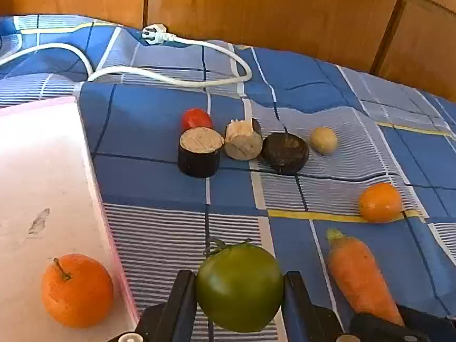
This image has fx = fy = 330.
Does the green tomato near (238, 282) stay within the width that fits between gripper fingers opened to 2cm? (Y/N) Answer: N.
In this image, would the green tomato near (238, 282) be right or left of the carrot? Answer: left
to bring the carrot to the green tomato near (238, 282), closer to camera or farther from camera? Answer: closer
